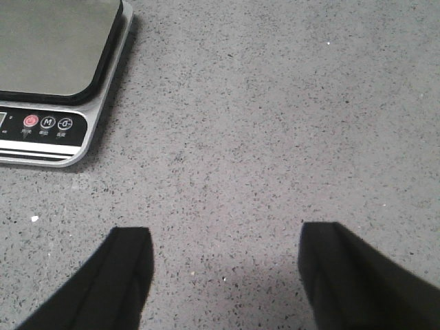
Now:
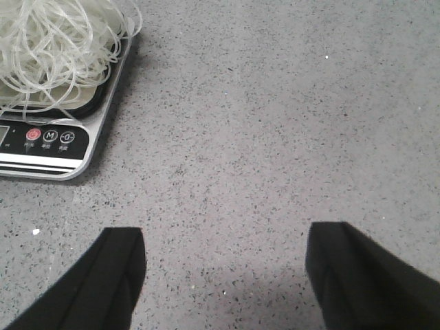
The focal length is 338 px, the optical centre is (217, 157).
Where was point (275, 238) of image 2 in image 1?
[275, 225]
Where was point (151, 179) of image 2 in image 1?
[150, 167]
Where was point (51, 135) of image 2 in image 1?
[49, 121]
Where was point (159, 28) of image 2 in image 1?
[157, 13]
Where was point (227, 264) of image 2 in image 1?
[227, 251]
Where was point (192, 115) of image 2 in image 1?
[192, 102]
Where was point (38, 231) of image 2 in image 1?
[36, 218]
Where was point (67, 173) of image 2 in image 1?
[65, 160]
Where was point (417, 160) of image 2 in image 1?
[419, 147]
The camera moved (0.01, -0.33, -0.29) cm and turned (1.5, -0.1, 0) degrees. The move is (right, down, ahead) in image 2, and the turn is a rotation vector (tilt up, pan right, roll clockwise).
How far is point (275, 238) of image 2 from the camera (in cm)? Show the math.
Match in image 1: (275, 225)
Lens distortion: small
Without the rotation = (275, 225) rotated by (-1.5, 0.1, 0) degrees = (276, 234)
Parallax in y = 234 - 238 = -4 px, too small to triangulate
Estimated depth ≈ 26.5 cm
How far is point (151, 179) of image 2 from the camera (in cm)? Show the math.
Match in image 1: (150, 167)
Lens distortion: small
Without the rotation = (150, 167) rotated by (-1.5, 0.1, 0) degrees = (151, 176)
Parallax in y = 176 - 179 = -3 px, too small to triangulate
Estimated depth ≈ 29.1 cm
